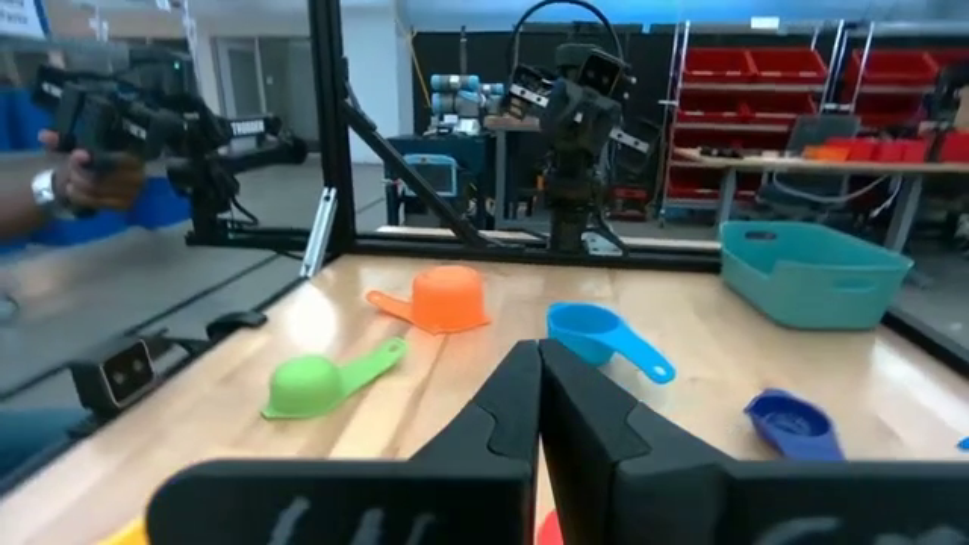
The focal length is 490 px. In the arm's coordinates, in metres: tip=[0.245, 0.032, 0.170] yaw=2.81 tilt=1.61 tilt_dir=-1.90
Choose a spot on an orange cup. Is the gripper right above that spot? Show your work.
Orange cup: at (445, 309)
Where the gripper would land: below the image
Gap right in the image: about -0.056 m
Gap up in the image: about 0.383 m
Image right, in the arm's axes = (cos(yaw), sin(yaw)) = (cos(2.81), sin(2.81)) = (-0.946, 0.326)
Image up, in the arm's axes = (-sin(yaw), cos(yaw)) = (-0.326, -0.946)
Move = gap right * image right + gap up * image up = -0.056 * (-0.946, 0.326) + 0.383 * (-0.326, -0.946) = (-0.072, -0.381) m
Target = tip + move = (0.245, 0.032) + (-0.072, -0.381) = (0.173, -0.349) m
Distance to move = sqrt((-0.072)^2 + (-0.381)^2) = 0.388 m
Lined up (within 0.02 m)? 0.388 >= 0.02, so no
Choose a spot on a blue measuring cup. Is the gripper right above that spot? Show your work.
Blue measuring cup: at (586, 326)
Where the gripper would land: below the image
Gap right in the image: about 0.083 m
Gap up in the image: about 0.333 m
Image right, in the arm's axes = (cos(yaw), sin(yaw)) = (cos(2.81), sin(2.81)) = (-0.946, 0.326)
Image up, in the arm's axes = (-sin(yaw), cos(yaw)) = (-0.326, -0.946)
Move = gap right * image right + gap up * image up = 0.083 * (-0.946, 0.326) + 0.333 * (-0.326, -0.946) = (-0.187, -0.288) m
Target = tip + move = (0.245, 0.032) + (-0.187, -0.288) = (0.058, -0.256) m
Distance to move = sqrt((-0.187)^2 + (-0.288)^2) = 0.343 m
Lined up (within 0.02 m)? 0.343 >= 0.02, so no
